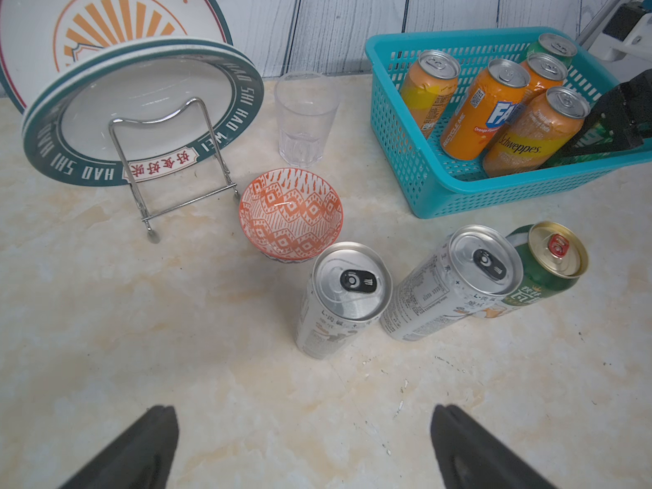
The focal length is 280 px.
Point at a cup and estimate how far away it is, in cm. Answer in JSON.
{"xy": [305, 118], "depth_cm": 32.5}
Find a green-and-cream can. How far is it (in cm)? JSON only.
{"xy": [542, 271], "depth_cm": 23.8}
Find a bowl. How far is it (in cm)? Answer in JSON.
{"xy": [291, 212], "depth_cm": 35.4}
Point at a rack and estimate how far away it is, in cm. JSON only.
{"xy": [154, 237], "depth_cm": 33.2}
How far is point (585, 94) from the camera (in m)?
0.409
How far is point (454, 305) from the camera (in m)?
0.209
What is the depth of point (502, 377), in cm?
30.5
